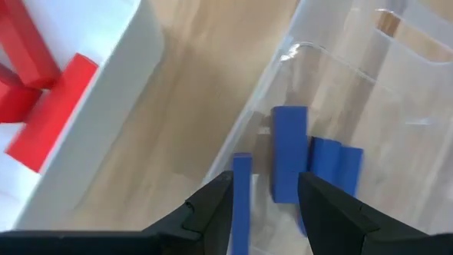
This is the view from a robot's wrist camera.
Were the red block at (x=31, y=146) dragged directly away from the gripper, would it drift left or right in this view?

Left

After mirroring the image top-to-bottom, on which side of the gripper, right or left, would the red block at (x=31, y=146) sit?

Left

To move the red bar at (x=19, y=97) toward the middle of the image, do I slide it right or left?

Right

